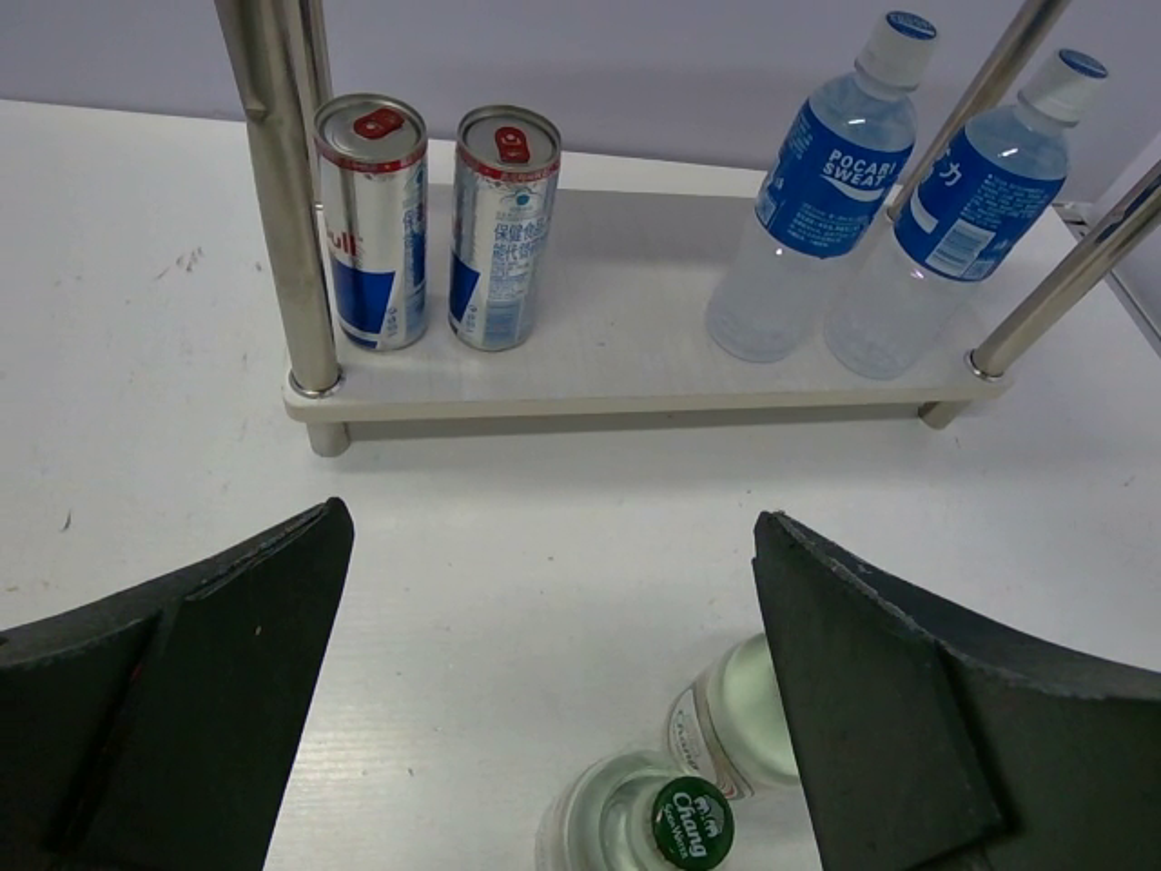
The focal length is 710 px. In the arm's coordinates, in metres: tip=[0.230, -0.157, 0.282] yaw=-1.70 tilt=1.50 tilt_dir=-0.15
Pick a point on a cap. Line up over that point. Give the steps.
Cap: at (897, 53)
Where the gripper would land: (456, 768)
Error right in the picture ≈ 0.152 m
Error up in the picture ≈ 0.263 m
Picture right, in the arm's axes = (cos(yaw), sin(yaw)) = (cos(-1.70), sin(-1.70)) = (-0.129, -0.992)
Picture up, in the arm's axes = (-sin(yaw), cos(yaw)) = (0.992, -0.129)
Move = error right × picture right + error up × picture up = 0.152 × (-0.129, -0.992) + 0.263 × (0.992, -0.129) = (0.241, -0.185) m
New position = tip + move = (0.230, -0.157) + (0.241, -0.185) = (0.471, -0.342) m
Distance to move = √(0.241² + (-0.185)²) = 0.304 m
Lined up already (within 0.02 m)? 0.304 ≥ 0.02, so no
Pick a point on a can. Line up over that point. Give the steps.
Can: at (369, 135)
Where the gripper would land: (456, 768)
Error right in the picture ≈ -0.080 m
Error up in the picture ≈ 0.231 m
Picture right, in the arm's axes = (cos(yaw), sin(yaw)) = (cos(-1.70), sin(-1.70)) = (-0.129, -0.992)
Picture up, in the arm's axes = (-sin(yaw), cos(yaw)) = (0.992, -0.129)
Move = error right × picture right + error up × picture up = -0.080 × (-0.129, -0.992) + 0.231 × (0.992, -0.129) = (0.239, 0.050) m
New position = tip + move = (0.230, -0.157) + (0.239, 0.050) = (0.469, -0.107) m
Distance to move = √(0.239² + 0.050²) = 0.244 m
Lined up already (within 0.02 m)? 0.244 ≥ 0.02, so no
